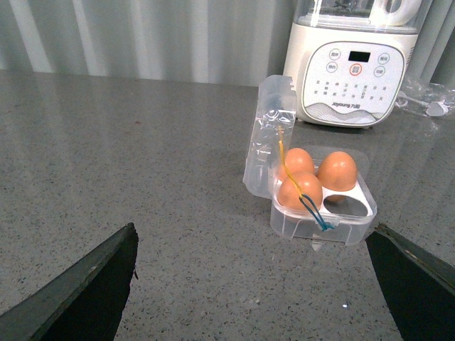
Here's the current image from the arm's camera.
**Question:** Would you need to add to the white kitchen machine at (x=351, y=46)'s x-coordinate to reach the centre's x?
**Answer:** no

**Question:** With x growing to the right, is centre_x minus the white kitchen machine at (x=351, y=46)'s x less than zero?
**Answer:** yes

**Question:** If an object at the centre and the egg at (x=307, y=180) were listed from right to left, would the egg at (x=307, y=180) be listed after or before the centre object?
**Answer:** before

**Question:** Of right or left, which half of the picture contains the egg at (x=307, y=180)?
**Answer:** right

